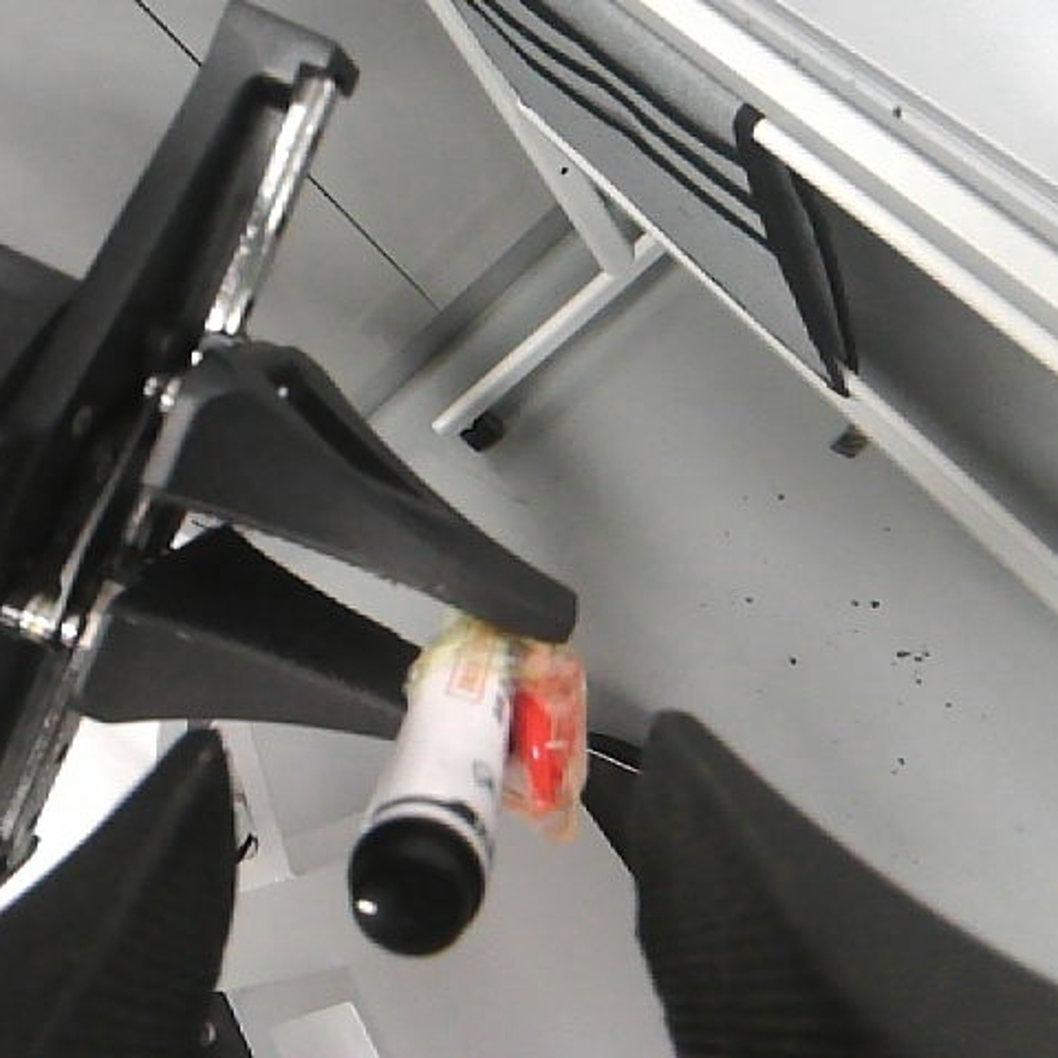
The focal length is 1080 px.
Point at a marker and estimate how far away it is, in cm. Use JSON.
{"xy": [419, 865], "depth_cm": 11.3}
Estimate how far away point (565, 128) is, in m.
0.804
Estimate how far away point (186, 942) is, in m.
0.094
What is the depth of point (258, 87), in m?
0.171
